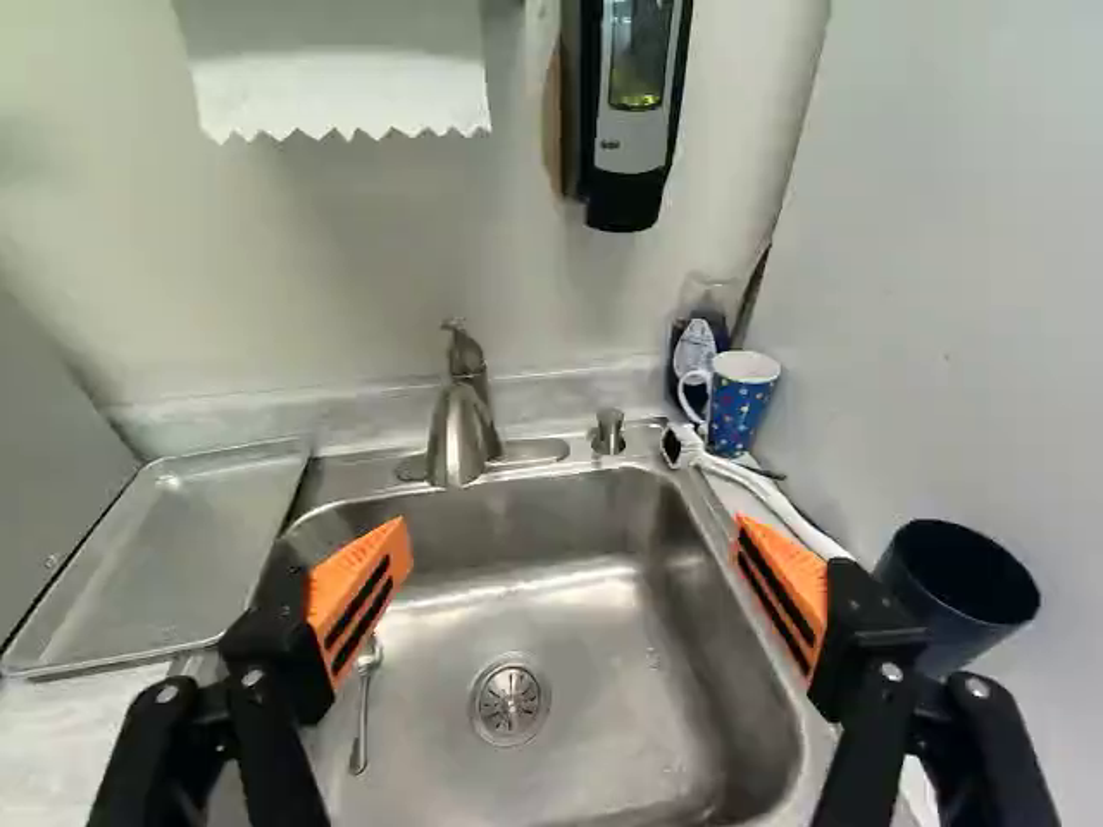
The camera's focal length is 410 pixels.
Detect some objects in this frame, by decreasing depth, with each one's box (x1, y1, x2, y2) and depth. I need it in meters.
1. stainless steel sink: [281, 426, 832, 827], 0.620 m
2. dish soap bottle: [667, 272, 739, 417], 0.588 m
3. white dish brush: [660, 424, 853, 560], 0.578 m
4. metal spoon: [350, 634, 383, 775], 0.577 m
5. sink drain strainer: [470, 658, 550, 748], 0.557 m
6. blue patterned mug: [677, 351, 781, 458], 0.530 m
7. metal tray: [0, 439, 308, 677], 0.499 m
8. soap dispenser: [560, 0, 693, 233], 0.380 m
9. metal faucet: [396, 319, 569, 488], 0.364 m
10. dark blue cup: [876, 519, 1041, 679], 0.313 m
11. white paper towel: [174, 0, 491, 143], 0.272 m

